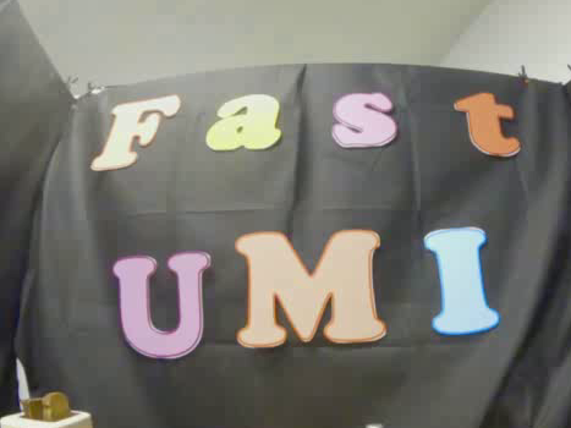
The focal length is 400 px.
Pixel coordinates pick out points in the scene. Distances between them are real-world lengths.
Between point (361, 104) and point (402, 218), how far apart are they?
1.811ft

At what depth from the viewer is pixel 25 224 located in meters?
1.380

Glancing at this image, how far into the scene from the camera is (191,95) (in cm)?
161.6

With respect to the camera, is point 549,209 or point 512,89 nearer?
point 549,209

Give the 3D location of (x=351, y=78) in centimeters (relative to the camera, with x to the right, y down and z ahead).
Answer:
(22.8, -61.5, 148.2)

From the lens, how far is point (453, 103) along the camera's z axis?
4.271ft

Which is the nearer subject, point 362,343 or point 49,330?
point 362,343

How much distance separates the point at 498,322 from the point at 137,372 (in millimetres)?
1052

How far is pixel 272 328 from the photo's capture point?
3.368 ft

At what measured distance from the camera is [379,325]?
966 millimetres

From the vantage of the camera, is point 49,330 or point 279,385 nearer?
point 279,385

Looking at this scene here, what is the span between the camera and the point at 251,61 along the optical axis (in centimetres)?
198.8

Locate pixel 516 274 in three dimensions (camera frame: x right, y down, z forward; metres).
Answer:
(0.624, 0.169, 0.950)

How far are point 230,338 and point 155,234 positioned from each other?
1.562 feet

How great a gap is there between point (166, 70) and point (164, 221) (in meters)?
1.220

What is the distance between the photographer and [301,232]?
45.40 inches

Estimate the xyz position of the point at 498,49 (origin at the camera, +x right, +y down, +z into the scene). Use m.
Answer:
(0.956, -0.992, 1.627)

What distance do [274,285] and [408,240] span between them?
401 mm

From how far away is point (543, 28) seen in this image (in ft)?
4.142

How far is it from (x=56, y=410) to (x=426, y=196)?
116.0cm

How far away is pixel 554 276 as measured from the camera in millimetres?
907
